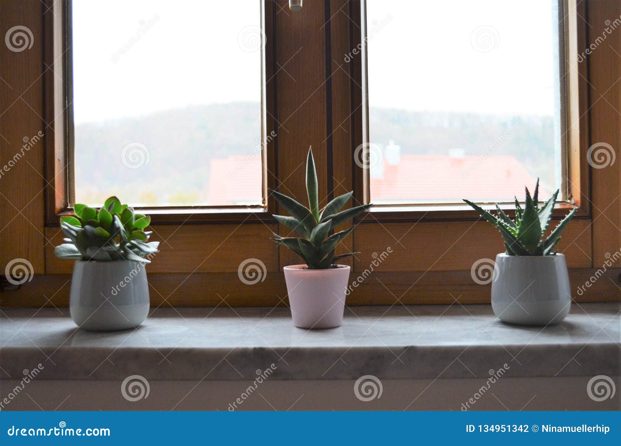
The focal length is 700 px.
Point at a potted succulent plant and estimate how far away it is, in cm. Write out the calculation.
Pixel: (316, 255)
Edges: (310, 149), (318, 327)
Span in pixels = √((318 - 310)² + (327 - 149)²) = 178 px
True span ≈ 21.4 cm
Depth = focal length × true span / span in pixels = 700 × 21.4 / 178 = 84.2 cm
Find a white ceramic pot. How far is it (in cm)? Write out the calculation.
Pixel: (531, 289)
Edges: (492, 287), (571, 291)
Span in pixels = √((571 - 492)² + (291 - 287)²) = 79 px
True span ≈ 9.3 cm
Depth = focal length × true span / span in pixels = 700 × 9.3 / 79 = 82.4 cm
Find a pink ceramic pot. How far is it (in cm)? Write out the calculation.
Pixel: (316, 295)
Edges: (305, 265), (327, 327)
Span in pixels = √((327 - 305)² + (327 - 265)²) = 66 px
True span ≈ 7.9 cm
Depth = focal length × true span / span in pixels = 700 × 7.9 / 66 = 83.8 cm
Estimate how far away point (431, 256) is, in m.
0.974
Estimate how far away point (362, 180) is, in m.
0.977
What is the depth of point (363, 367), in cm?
74.4
